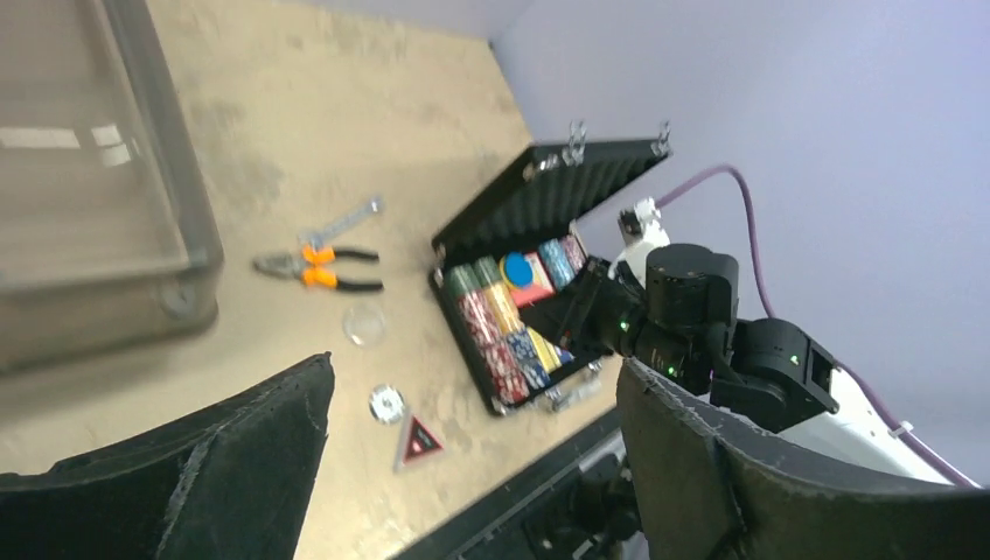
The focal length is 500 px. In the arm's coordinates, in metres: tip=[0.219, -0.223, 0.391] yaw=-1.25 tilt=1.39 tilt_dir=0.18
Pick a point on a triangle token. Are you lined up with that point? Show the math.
Triangle token: pixel (420, 443)
Going straight down, the gripper lands at: (206, 489)
Gap right in the image: about 0.198 m
Gap up in the image: about 0.061 m
Image right, in the arm's axes = (cos(yaw), sin(yaw)) = (cos(-1.25), sin(-1.25)) = (0.315, -0.949)
Image up, in the arm's axes = (-sin(yaw), cos(yaw)) = (0.949, 0.315)
Move = gap right * image right + gap up * image up = 0.198 * (0.315, -0.949) + 0.061 * (0.949, 0.315) = (0.120, -0.169) m
Target = tip + move = (0.219, -0.223) + (0.120, -0.169) = (0.339, -0.392) m
Distance to move = sqrt(0.120^2 + (-0.169)^2) = 0.207 m
Lined up (within 0.02 m)? 0.207 >= 0.02, so no
